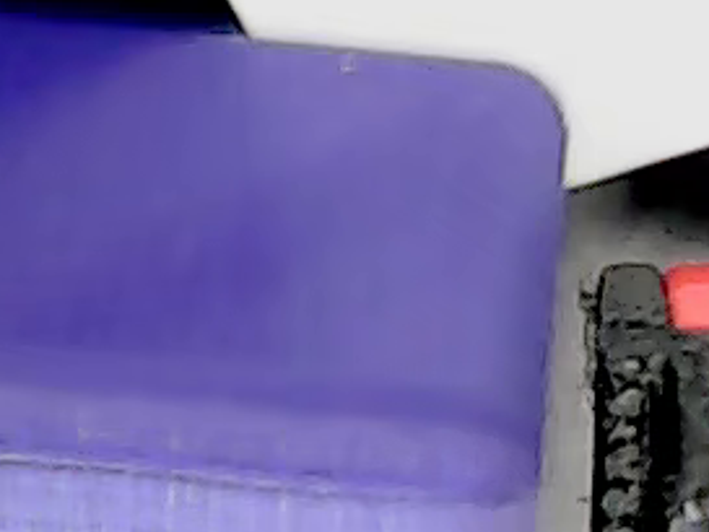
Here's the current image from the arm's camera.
The nearer to the camera, of point 640,221 and the blue cube at pixel 201,460, is the blue cube at pixel 201,460.
Along the camera's viewing axis, point 494,118 is 12 centimetres out.
Of point 99,478 and point 658,221, the one sitting further away is point 658,221.
In this image, the depth of point 328,89 is roughly 12 centimetres.
Point 705,40 appears at a camera distance of 13 centimetres.
The camera sees point 53,408 at a depth of 10 centimetres.
The segment joining the blue cube at pixel 201,460 and point 53,408 has a length of 1 centimetre.
